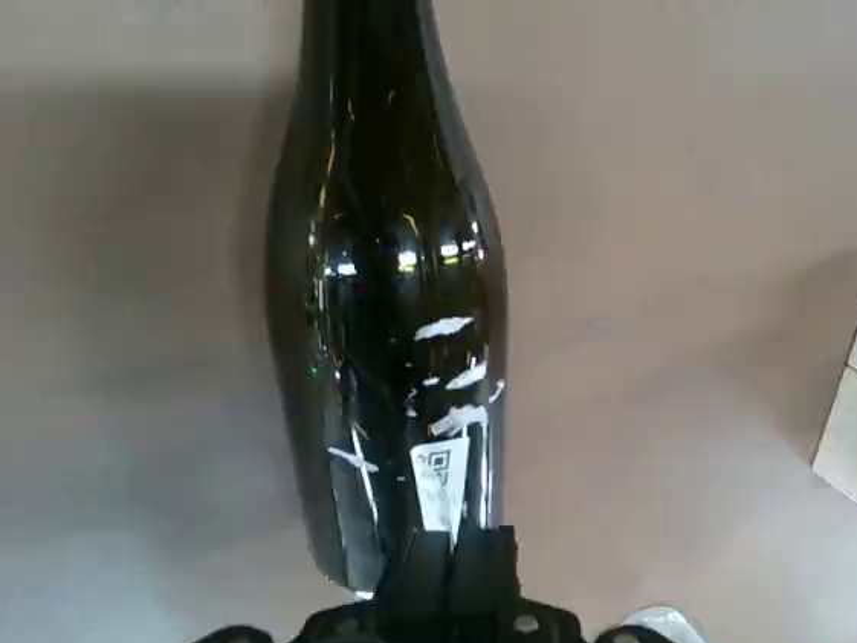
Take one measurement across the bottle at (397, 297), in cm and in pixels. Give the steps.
True size ≈ 7.8 cm
Edges: (266, 297), (506, 297)
Apparent size = 506 - 266 = 240 px
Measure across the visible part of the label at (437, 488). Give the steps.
True size ≈ 1.7 cm
Edges: (417, 488), (463, 488)
Apparent size = 463 - 417 = 46 px
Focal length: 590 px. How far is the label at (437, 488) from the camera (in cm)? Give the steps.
Distance = focal length × true size / apparent size = 590 × 1.7 / 46 = 21.8 cm
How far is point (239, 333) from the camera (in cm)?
23.7
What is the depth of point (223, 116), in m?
0.199
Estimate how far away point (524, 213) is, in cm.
26.3
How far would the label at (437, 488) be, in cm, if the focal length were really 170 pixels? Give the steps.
Distance = focal length × true size / apparent size = 170 × 1.7 / 46 = 6.3 cm
